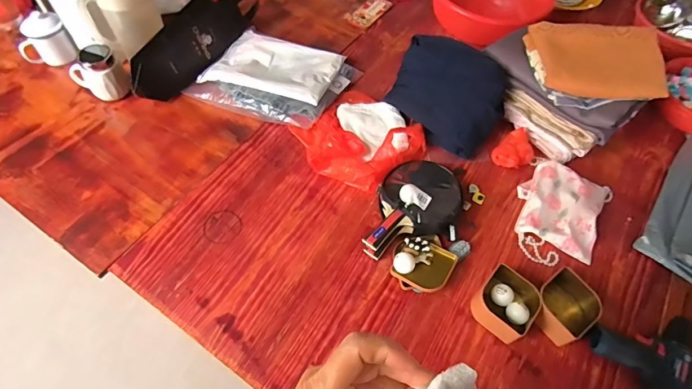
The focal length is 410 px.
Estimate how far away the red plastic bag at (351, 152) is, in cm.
94.2
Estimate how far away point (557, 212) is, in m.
0.847
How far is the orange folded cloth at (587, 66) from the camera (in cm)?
89.4
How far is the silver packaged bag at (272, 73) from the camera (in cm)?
103.8
